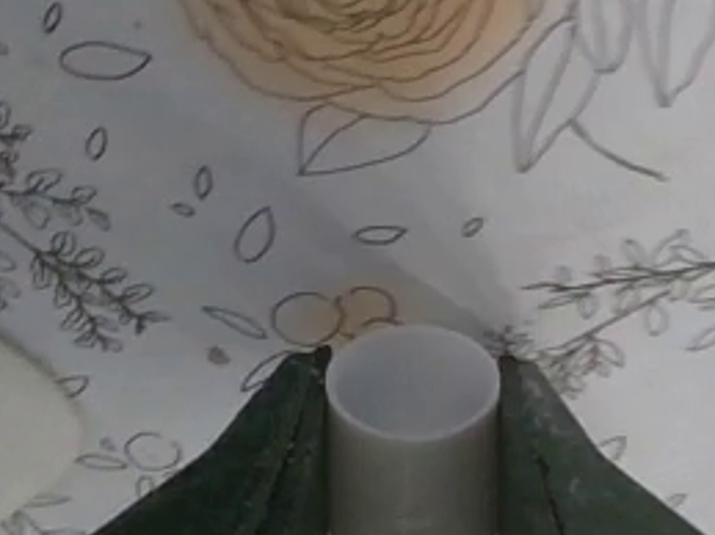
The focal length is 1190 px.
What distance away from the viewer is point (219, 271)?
0.148 meters

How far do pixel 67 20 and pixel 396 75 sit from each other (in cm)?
3.5

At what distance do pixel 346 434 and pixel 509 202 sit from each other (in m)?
0.033

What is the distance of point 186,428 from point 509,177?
6.3 cm

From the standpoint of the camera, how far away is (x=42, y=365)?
0.163 meters

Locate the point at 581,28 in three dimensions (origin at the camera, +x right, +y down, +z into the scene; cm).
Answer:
(2.3, -2.4, 12.0)

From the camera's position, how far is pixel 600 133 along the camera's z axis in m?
0.128

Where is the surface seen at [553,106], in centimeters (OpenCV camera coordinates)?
(2.1, -1.7, 12.6)

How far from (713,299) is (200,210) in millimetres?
63

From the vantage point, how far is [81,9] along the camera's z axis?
0.126m

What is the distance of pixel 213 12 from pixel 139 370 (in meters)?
0.057

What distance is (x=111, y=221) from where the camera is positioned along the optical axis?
145 mm

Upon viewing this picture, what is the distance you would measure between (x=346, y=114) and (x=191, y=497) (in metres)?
0.050

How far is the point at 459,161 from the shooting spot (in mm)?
133

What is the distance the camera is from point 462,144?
13.1cm

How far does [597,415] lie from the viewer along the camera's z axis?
157mm

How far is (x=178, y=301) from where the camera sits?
152 mm

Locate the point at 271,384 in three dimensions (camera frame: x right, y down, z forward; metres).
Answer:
(-0.009, 0.013, 0.129)
